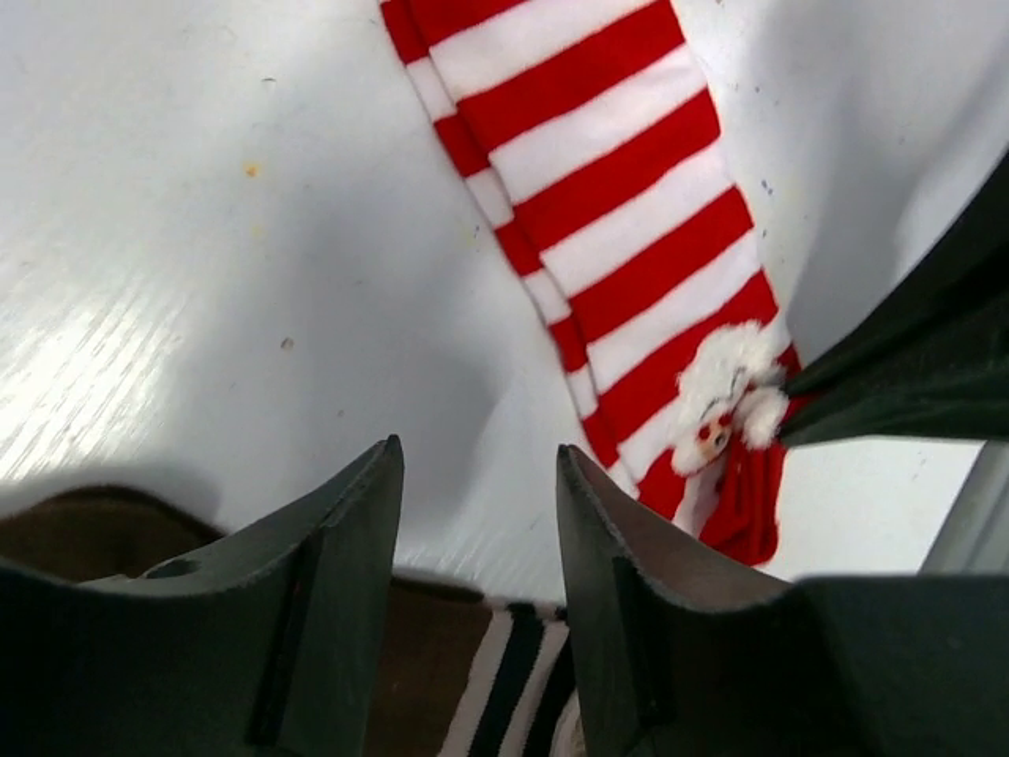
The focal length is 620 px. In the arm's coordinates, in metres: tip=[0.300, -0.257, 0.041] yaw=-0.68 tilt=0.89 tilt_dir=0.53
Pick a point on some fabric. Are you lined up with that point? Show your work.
Fabric: at (569, 106)
Where the gripper would land if it went straight down: (440, 437)
Offset right in the picture ≈ 0.035 m
Offset up in the picture ≈ 0.095 m
Picture right, in the arm's axes = (cos(yaw), sin(yaw)) = (cos(-0.68), sin(-0.68)) = (0.778, -0.629)
Picture up, in the arm's axes = (-sin(yaw), cos(yaw)) = (0.629, 0.778)
Move = offset right · picture right + offset up · picture up = 0.035 · (0.778, -0.629) + 0.095 · (0.629, 0.778) = (0.087, 0.052) m
Goal = tip + move = (0.300, -0.257) + (0.087, 0.052) = (0.387, -0.205) m
Length of the move = √(0.087² + 0.052²) = 0.101 m
Lined up (within 0.02 m)? 0.101 ≥ 0.02, so no
